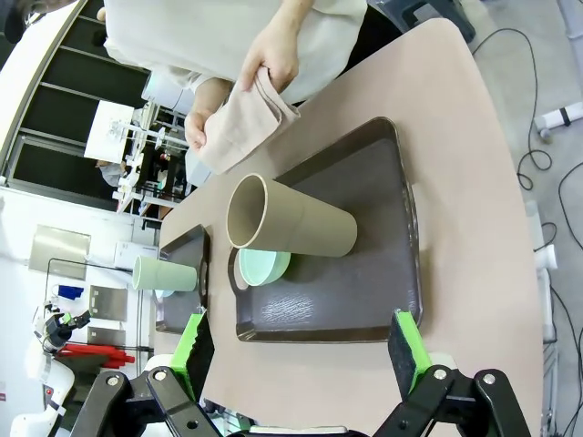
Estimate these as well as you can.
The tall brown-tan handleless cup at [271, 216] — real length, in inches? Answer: I make the tall brown-tan handleless cup at [271, 216] about 6.5 in.
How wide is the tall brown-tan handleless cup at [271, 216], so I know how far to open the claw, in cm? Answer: Around 7.1 cm across.
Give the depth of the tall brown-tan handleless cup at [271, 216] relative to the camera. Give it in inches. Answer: Approximately 13.3 in.
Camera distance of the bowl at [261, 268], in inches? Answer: The camera is 21.3 in from the bowl at [261, 268].
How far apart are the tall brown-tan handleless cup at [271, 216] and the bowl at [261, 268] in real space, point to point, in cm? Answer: Straight line: 22.1 cm.
